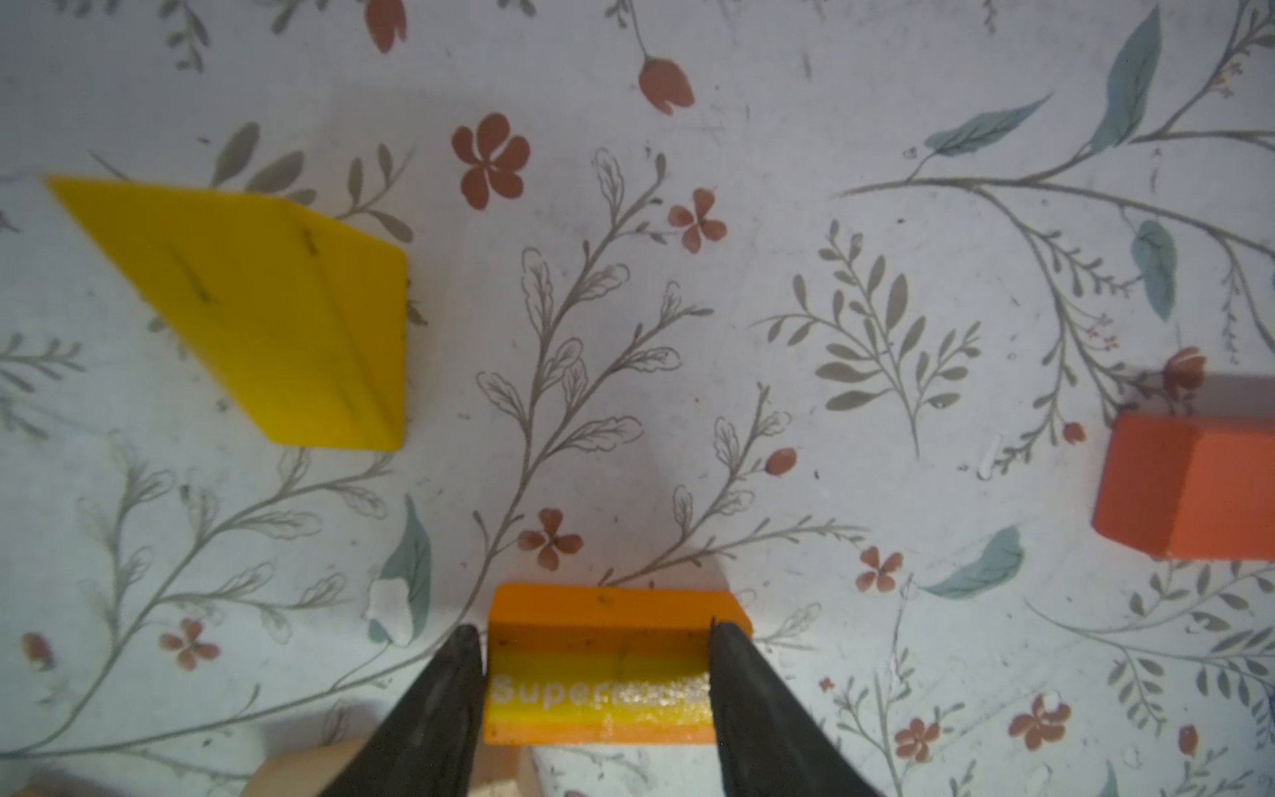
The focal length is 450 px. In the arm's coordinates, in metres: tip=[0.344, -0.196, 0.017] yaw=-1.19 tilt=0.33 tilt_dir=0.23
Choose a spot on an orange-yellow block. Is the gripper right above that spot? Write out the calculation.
Orange-yellow block: pixel (599, 663)
Where the gripper would land: (596, 643)
Offset right in the image ≈ 0.000 m
Offset up in the image ≈ -0.004 m
Image right, in the arm's axes = (cos(yaw), sin(yaw)) = (cos(-1.19), sin(-1.19)) = (0.372, -0.928)
Image up, in the arm's axes = (-sin(yaw), cos(yaw)) = (0.928, 0.372)
Move = offset right × image right + offset up × image up = 0.000 × (0.372, -0.928) + (-0.004) × (0.928, 0.372) = (-0.004, -0.001) m
Goal = tip + move = (0.344, -0.196) + (-0.004, -0.001) = (0.340, -0.197) m
Distance to move = √((-0.004)² + (-0.001)²) = 0.004 m
Lined up (within 0.02 m)? 0.004 < 0.02, so yes
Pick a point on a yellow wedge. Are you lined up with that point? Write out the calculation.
Yellow wedge: pixel (263, 317)
Where the gripper would land: (596, 643)
Offset right in the image ≈ -0.052 m
Offset up in the image ≈ 0.065 m
Image right, in the arm's axes = (cos(yaw), sin(yaw)) = (cos(-1.19), sin(-1.19)) = (0.372, -0.928)
Image up, in the arm's axes = (-sin(yaw), cos(yaw)) = (0.928, 0.372)
Move = offset right × image right + offset up × image up = -0.052 × (0.372, -0.928) + 0.065 × (0.928, 0.372) = (0.041, 0.072) m
Goal = tip + move = (0.344, -0.196) + (0.041, 0.072) = (0.385, -0.124) m
Distance to move = √(0.041² + 0.072²) = 0.083 m
Lined up (within 0.02 m)? 0.083 ≥ 0.02, so no
